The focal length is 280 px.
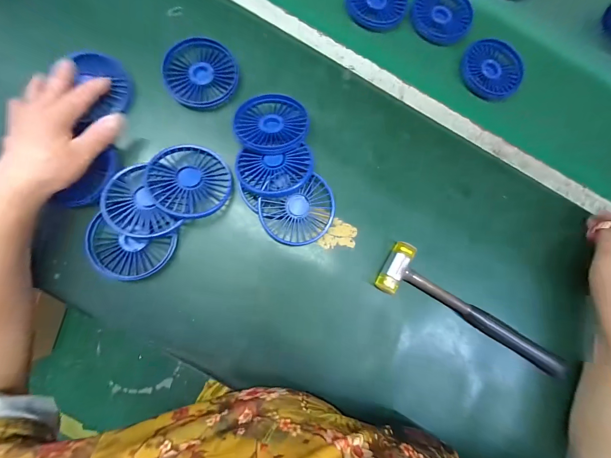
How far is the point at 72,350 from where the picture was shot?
90.6 centimetres

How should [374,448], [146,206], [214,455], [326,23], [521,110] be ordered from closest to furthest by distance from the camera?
[214,455], [374,448], [146,206], [326,23], [521,110]

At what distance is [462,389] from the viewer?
1.077 ft

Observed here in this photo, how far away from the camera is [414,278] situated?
317 mm

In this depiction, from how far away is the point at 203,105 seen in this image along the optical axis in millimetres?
332

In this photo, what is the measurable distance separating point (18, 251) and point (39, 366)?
36.40 inches

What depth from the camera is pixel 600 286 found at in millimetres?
308

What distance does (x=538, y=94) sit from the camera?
61.4 cm

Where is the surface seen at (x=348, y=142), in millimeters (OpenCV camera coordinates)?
(54, -110, 346)

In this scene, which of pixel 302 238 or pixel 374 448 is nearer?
pixel 374 448

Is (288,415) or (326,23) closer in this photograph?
(288,415)

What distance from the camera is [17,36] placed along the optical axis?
0.450m

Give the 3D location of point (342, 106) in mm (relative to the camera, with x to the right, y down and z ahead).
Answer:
(47, -157, 350)

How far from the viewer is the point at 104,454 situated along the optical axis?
19.3cm

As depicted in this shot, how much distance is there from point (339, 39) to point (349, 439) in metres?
0.661

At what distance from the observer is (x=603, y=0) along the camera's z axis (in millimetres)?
437

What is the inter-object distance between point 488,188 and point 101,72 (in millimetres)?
491

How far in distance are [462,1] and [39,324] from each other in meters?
1.296

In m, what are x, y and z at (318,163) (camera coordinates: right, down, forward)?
(0.016, -0.084, 0.349)

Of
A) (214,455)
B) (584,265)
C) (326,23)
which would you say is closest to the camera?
(214,455)

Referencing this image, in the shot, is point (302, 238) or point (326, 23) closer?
point (302, 238)

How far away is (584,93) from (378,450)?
75.1 centimetres

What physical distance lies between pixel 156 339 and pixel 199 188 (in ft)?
0.567
